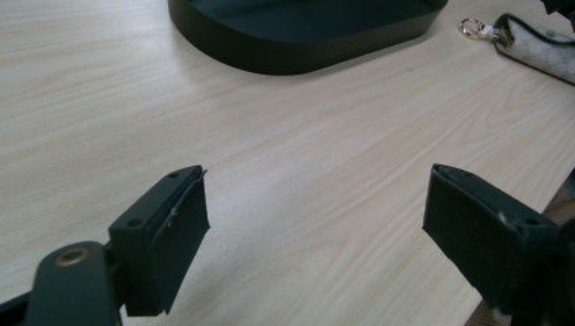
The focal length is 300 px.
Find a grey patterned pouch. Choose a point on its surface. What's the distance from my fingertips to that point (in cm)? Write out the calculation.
Where the fingertips would meet: pixel (312, 182), depth ≈ 11.4 cm
Grey patterned pouch: pixel (533, 44), depth ≈ 31.4 cm
Forward = object depth - fingertip depth = 31.4 - 11.4 = 20.0 cm
Right of the fingertips ≈ 25.5 cm
Down from the fingertips ≈ -13.5 cm
Straight-line distance = √(forward² + right² + down²) = √(20.0² + 25.5² + (-13.5)²) = 35.1 cm
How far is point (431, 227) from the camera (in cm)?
9.3
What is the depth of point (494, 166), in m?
0.225
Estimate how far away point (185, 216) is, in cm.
8.2
